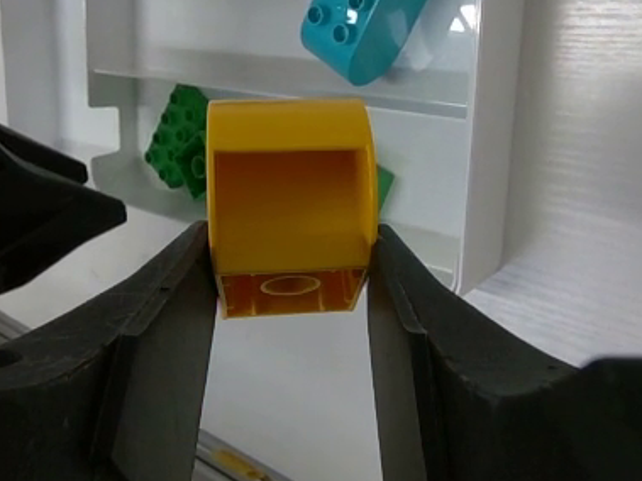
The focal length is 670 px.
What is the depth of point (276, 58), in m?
0.364
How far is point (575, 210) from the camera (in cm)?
27.8
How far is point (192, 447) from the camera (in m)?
0.115
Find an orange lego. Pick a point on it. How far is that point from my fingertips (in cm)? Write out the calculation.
Where the fingertips would meet: pixel (292, 238), depth ~ 14.9 cm
Orange lego: pixel (287, 200), depth ~ 13.1 cm
Ahead = object depth - fingertip depth = 13.1 - 14.9 = -1.8 cm
Right of the fingertips ~ 0.0 cm
Down from the fingertips ~ -1.0 cm
Straight-line distance = sqrt(ahead**2 + right**2 + down**2) = sqrt((-1.8)**2 + 0.0**2 + (-1.0)**2) = 2.1 cm
